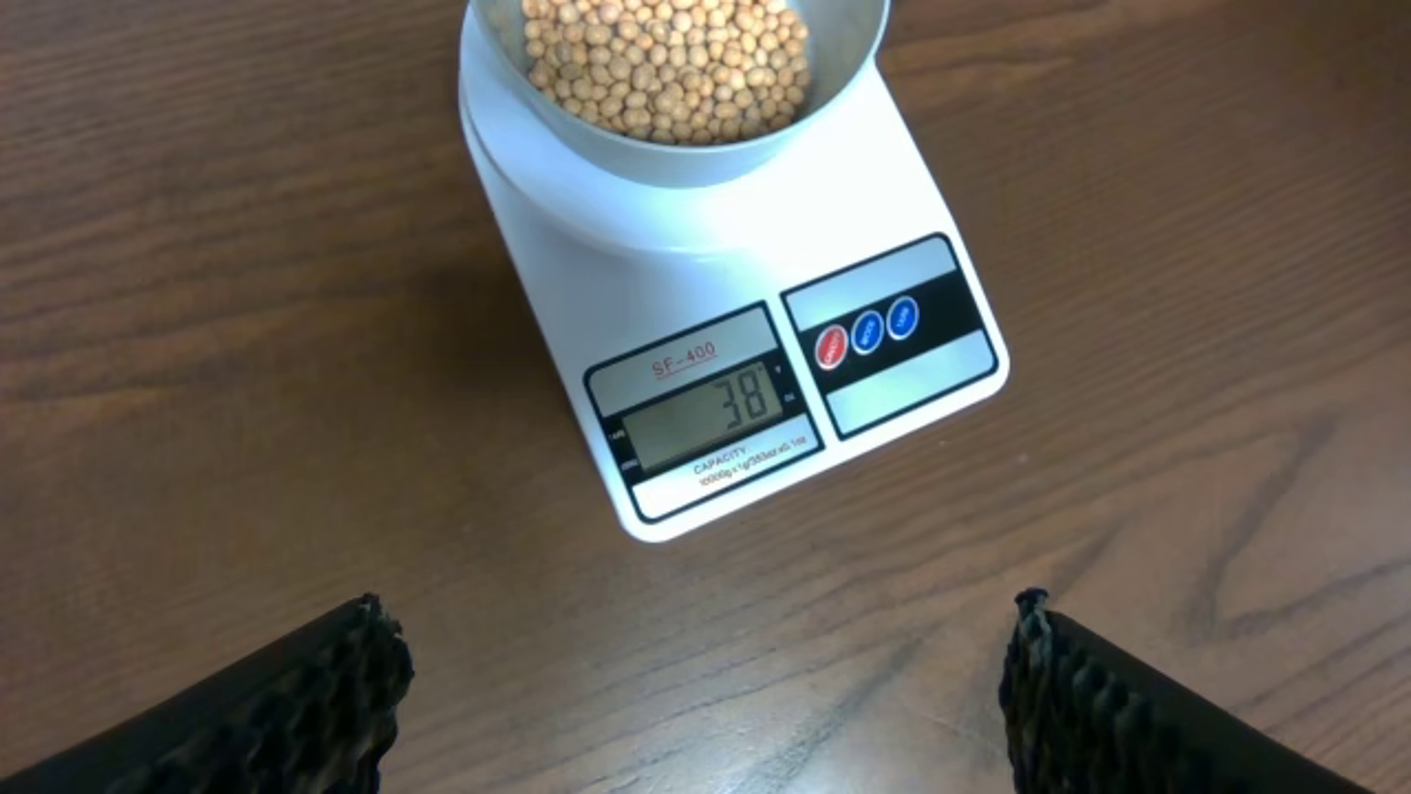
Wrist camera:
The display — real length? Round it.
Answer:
2 inches
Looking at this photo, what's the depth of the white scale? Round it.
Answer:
10 inches
